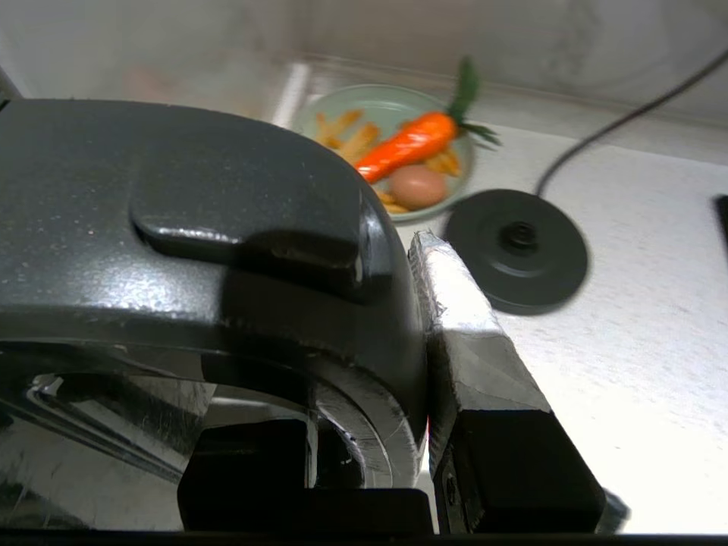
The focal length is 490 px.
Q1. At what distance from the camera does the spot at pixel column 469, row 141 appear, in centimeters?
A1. 55.4

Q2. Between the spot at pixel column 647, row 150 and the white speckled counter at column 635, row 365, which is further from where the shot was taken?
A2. spot at pixel column 647, row 150

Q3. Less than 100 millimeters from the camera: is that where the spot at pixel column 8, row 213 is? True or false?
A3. true

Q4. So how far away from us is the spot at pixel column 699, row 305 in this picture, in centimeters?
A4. 49.4

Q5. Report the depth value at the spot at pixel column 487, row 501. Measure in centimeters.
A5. 6.8

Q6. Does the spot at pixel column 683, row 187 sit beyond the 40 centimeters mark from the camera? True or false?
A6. true

